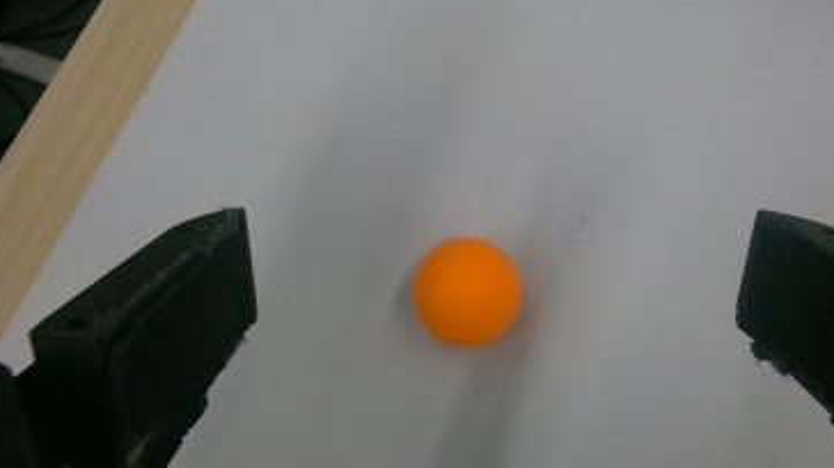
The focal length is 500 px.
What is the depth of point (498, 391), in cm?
19.9
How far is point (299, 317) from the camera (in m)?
0.225
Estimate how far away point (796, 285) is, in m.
0.076
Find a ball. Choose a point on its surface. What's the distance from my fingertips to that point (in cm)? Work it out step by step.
Where the fingertips would meet: at (493, 226), depth ≈ 11.4 cm
Ball: at (466, 292), depth ≈ 17.6 cm
Ahead = object depth - fingertip depth = 17.6 - 11.4 = 6.2 cm
Right of the fingertips ≈ -0.4 cm
Down from the fingertips ≈ 2.8 cm
Total distance = √(ahead² + right² + down²) = √(6.2² + (-0.4)² + 2.8²) = 6.8 cm
